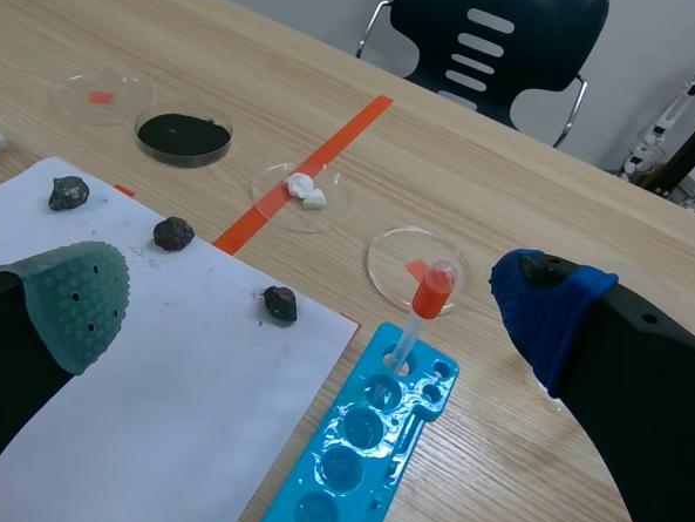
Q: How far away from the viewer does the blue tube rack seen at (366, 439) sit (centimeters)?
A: 24.9cm
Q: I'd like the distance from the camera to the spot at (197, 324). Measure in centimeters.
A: 31.4cm
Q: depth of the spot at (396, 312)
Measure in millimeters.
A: 356mm
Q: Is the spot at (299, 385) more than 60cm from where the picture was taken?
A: no
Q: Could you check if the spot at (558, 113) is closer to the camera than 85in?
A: yes
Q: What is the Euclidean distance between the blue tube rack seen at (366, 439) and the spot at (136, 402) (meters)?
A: 0.138m
